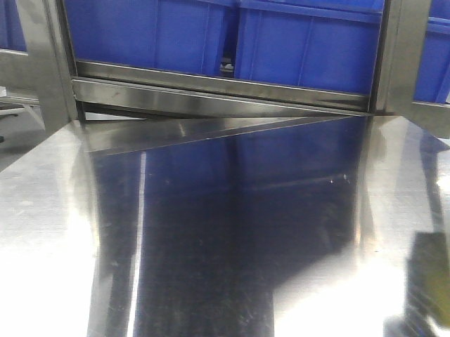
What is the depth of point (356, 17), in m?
0.66
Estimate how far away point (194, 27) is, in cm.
70.0
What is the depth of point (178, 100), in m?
0.66
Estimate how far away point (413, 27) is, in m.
0.59
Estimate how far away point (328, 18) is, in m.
0.66
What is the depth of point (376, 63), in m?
0.66
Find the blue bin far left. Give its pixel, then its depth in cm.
(12, 34), 70.5 cm
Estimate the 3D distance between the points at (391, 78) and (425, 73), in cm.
14.0
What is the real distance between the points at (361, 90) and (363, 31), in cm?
11.7
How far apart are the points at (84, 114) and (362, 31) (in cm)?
57.7
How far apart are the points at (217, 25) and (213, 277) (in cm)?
57.1
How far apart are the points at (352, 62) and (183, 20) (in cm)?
35.1
